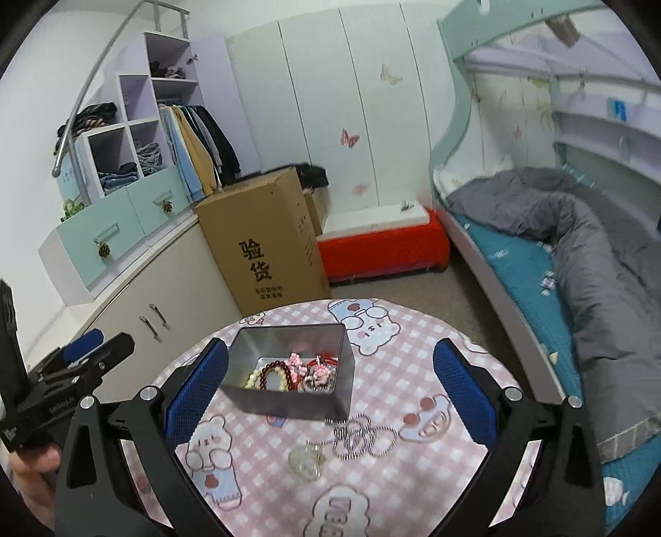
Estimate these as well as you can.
(1) Estimate depth: the point at (161, 286). Use centimetres. Return JSON.
Solution: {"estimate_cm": 83.2}
(2) Depth reading at the point at (309, 153) (centimetres)? Return JSON.
Solution: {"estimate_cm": 153.4}
(3) Please tell me the depth of the point at (448, 210) as seen from the camera. Use centimetres. Return JSON.
Solution: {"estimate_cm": 133.6}
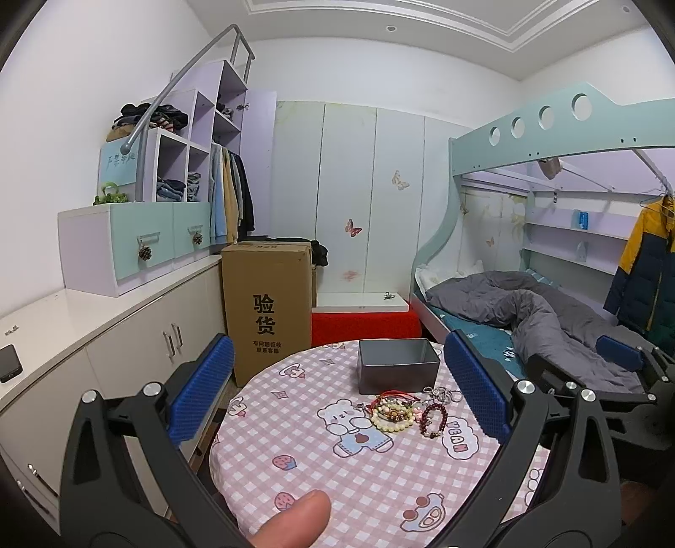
(4) Estimate depth: the point at (210, 143). Use centimetres. Return JSON.
Solution: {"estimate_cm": 119.4}
(5) Depth reading at the point at (141, 268) (centimetres)? Return JSON.
Solution: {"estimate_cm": 71.5}
(6) Please tell me the depth of the point at (267, 80) as seen from the camera. Use centimetres. Return JSON.
Solution: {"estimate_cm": 165.7}
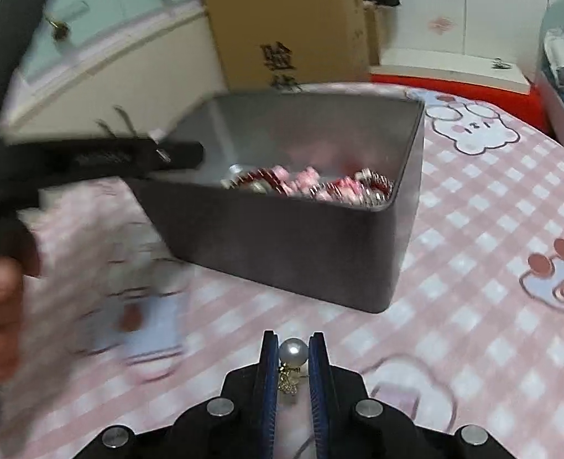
(7) Estimate depth: the point at (439, 128). Use centimetres. Return JSON.
Solution: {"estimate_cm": 25.9}
(8) Depth reading at the point at (202, 400) (centimetres)? Return JSON.
Solution: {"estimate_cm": 14.1}
(9) Please tell me the depth of the point at (297, 455) as seen from the camera. Use centimetres. Return JSON.
Solution: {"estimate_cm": 11.6}
